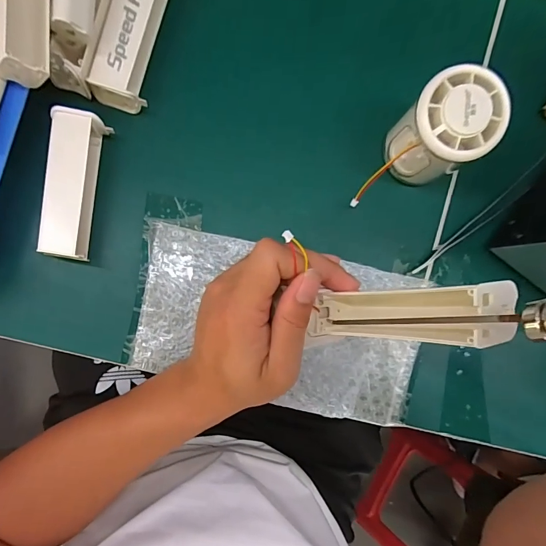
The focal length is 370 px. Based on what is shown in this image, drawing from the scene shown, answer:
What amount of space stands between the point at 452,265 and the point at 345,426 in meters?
0.24

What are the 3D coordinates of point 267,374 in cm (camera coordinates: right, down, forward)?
(-0.4, 6.1, 21.4)

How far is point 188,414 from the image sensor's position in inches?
9.11

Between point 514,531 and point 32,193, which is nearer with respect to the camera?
point 514,531

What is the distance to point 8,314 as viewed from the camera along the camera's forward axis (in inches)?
10.20

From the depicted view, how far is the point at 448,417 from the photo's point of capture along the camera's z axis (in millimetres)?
314

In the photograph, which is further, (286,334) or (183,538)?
(183,538)

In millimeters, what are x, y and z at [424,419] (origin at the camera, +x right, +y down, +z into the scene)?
(123, 124, 311)

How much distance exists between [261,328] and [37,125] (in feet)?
0.71

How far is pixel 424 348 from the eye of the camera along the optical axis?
1.024 ft

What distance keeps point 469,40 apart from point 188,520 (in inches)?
17.24

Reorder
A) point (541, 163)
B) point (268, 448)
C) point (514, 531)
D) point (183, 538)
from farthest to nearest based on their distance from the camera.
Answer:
point (268, 448) > point (541, 163) > point (183, 538) > point (514, 531)

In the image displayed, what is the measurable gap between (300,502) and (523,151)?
13.85 inches

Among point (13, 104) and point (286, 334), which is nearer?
point (286, 334)

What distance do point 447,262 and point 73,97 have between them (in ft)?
1.03

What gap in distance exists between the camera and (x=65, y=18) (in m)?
0.25

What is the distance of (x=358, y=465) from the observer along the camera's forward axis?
45.9 centimetres

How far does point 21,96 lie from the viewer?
0.26 meters

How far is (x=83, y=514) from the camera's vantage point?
0.768 feet

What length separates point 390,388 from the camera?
1.007 ft

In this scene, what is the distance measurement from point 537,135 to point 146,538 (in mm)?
431

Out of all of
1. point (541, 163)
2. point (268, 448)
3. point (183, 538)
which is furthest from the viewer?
point (268, 448)

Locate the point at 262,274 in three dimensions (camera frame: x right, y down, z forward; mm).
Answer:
(-7, 3, 202)
